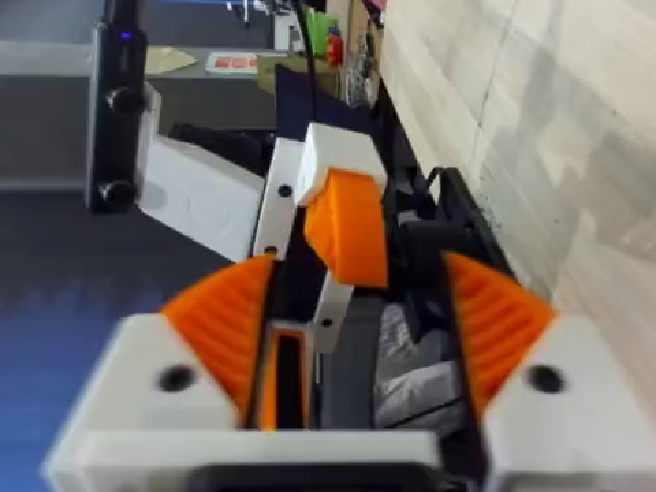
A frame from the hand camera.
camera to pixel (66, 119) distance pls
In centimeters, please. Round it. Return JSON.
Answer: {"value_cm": 212}
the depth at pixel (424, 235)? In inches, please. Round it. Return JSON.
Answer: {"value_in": 16}
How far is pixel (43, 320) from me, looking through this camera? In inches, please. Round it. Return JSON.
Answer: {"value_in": 79}
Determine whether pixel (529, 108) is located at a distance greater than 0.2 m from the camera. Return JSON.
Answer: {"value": true}
